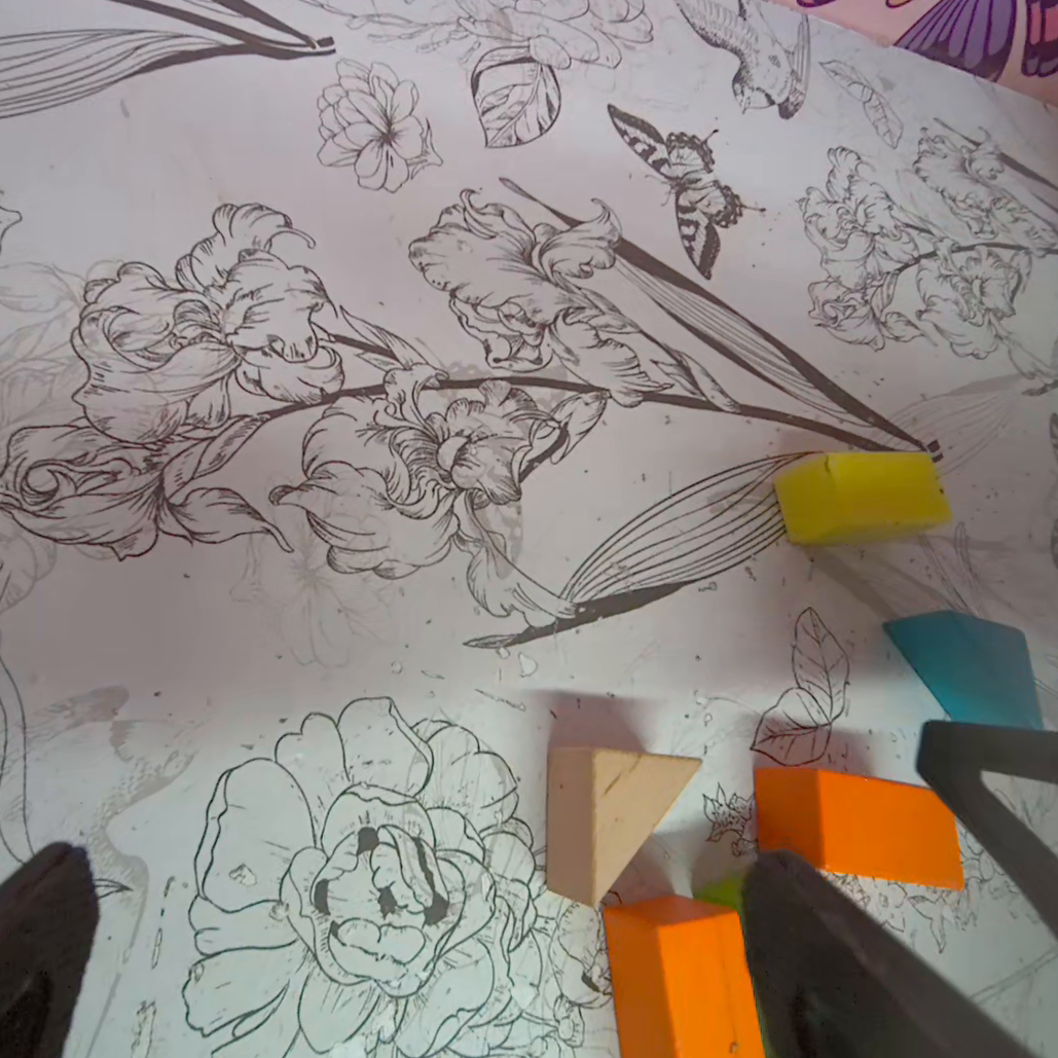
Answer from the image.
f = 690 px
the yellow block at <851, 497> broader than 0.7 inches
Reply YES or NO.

YES.

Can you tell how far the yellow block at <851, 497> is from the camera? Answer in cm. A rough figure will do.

The yellow block at <851, 497> is at a depth of 28 centimeters.

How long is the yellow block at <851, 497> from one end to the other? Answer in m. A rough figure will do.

The estimate for the length of the yellow block at <851, 497> is 0.07 meters.

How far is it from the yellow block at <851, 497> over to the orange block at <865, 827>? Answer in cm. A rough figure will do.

From the yellow block at <851, 497> to the orange block at <865, 827> it is 12 centimeters.

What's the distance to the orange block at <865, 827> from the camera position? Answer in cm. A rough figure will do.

The distance between the lens and the orange block at <865, 827> is 23 centimeters.

